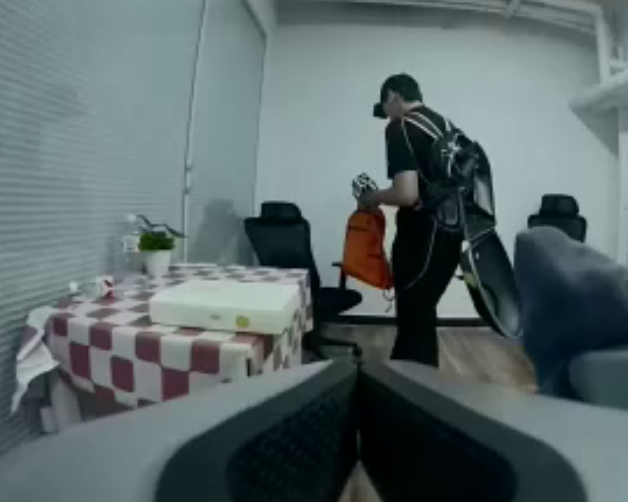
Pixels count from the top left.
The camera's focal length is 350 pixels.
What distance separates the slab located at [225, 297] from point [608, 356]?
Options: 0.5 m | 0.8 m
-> 0.8 m
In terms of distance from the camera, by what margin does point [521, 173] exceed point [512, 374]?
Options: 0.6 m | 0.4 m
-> 0.6 m
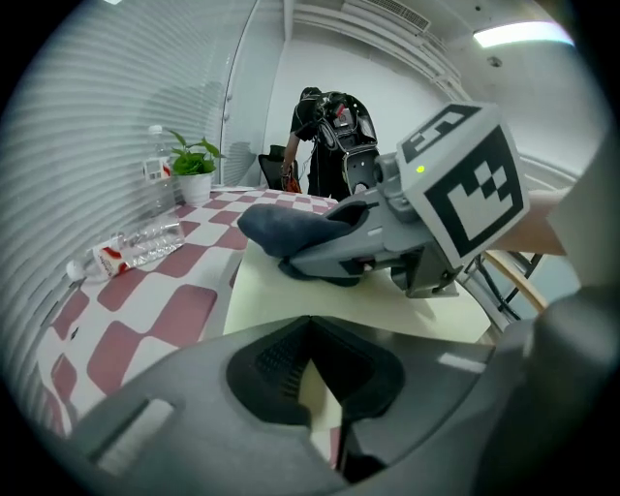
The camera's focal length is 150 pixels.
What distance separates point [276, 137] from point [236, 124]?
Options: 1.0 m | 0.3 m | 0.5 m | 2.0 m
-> 1.0 m
